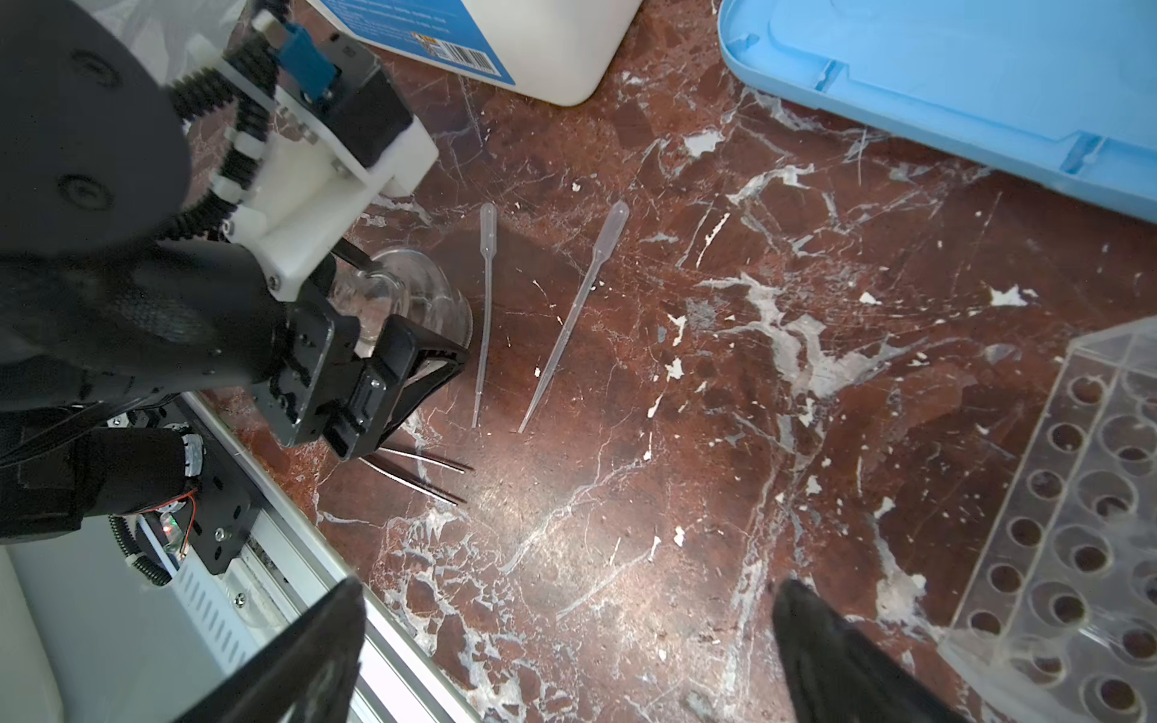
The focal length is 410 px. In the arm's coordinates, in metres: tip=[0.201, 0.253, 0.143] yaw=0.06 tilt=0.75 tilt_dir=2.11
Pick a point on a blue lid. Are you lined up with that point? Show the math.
Blue lid: pixel (1022, 84)
Spot straight below the gripper: (659, 510)
Offset right in the image ≈ 0.167 m
Offset up in the image ≈ 0.177 m
Image right, in the arm's axes = (cos(yaw), sin(yaw)) = (cos(0.06), sin(0.06)) = (0.998, 0.060)
Image up, in the arm's axes = (-sin(yaw), cos(yaw)) = (-0.060, 0.998)
Move = offset right × image right + offset up × image up = 0.167 × (0.998, 0.060) + 0.177 × (-0.060, 0.998) = (0.156, 0.187) m
New position = tip + move = (0.201, 0.253) + (0.156, 0.187) = (0.357, 0.440) m
Distance to move = √(0.156² + 0.187²) = 0.244 m
Lined up (within 0.02 m)? 0.244 ≥ 0.02, so no
